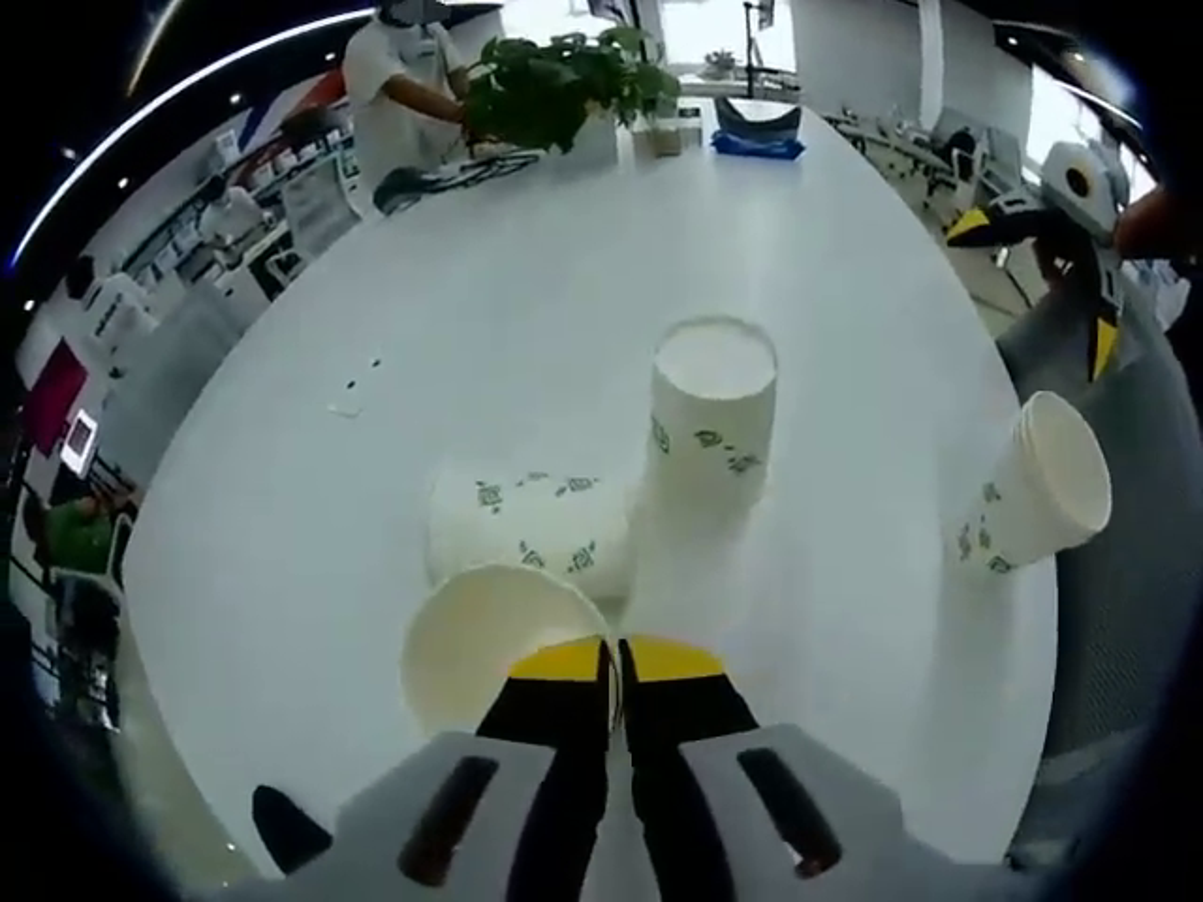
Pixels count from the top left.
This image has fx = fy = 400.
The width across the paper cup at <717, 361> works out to 52mm.
